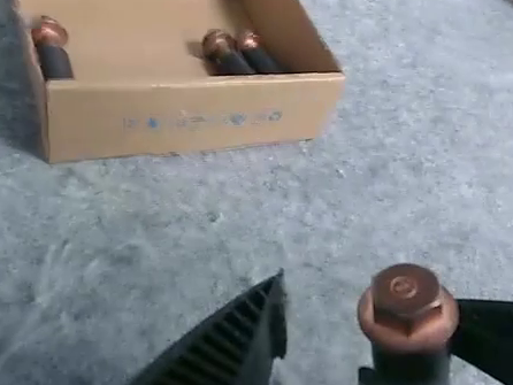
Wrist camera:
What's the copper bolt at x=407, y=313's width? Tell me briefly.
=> Width-wise, the copper bolt at x=407, y=313 comes in at 1.8 cm.
